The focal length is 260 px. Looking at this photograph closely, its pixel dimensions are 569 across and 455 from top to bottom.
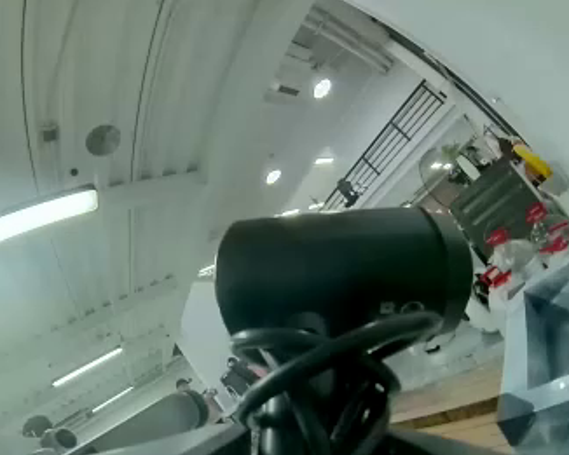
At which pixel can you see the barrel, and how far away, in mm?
[346,271], 108 mm

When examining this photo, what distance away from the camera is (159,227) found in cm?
272.6

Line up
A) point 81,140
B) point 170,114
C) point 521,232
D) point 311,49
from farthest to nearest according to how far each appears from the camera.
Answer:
1. point 311,49
2. point 170,114
3. point 81,140
4. point 521,232

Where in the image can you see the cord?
[308,408]

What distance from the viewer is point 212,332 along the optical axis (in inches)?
157.41

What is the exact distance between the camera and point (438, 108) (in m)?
5.028

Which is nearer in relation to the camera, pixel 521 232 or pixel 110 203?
pixel 521 232

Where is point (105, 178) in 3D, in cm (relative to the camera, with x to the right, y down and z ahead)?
(-134.4, -42.2, 185.1)

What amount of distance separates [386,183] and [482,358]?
5386 mm

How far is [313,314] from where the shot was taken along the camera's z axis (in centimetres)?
10.5

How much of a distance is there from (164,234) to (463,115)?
18.809 ft

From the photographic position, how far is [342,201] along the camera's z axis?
6882 millimetres

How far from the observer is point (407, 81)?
5.311 meters

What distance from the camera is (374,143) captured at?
241.32 inches

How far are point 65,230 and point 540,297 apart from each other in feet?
9.198

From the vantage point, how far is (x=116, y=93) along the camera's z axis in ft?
4.857

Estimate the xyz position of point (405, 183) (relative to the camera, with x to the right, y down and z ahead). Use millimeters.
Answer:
(2776, -1096, 5872)

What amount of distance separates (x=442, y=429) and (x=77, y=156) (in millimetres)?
2852

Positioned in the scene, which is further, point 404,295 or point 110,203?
point 110,203
